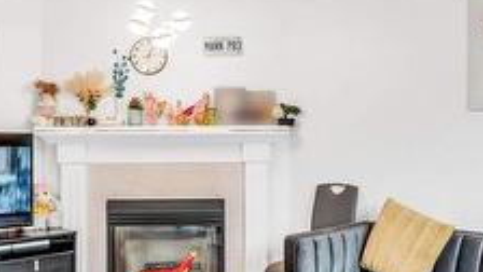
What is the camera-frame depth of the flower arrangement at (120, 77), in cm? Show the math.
Edge pixels: (122, 52), (118, 99)
Physical span across the view ≈ 37.3 cm
Span in pixels = √((122 − 118)² + (99 − 52)²) = 47 px
Focal length ≈ 560 px
Depth = focal length × physical span / span in pixels = 560 × 37.3 / 47 = 444.4 cm
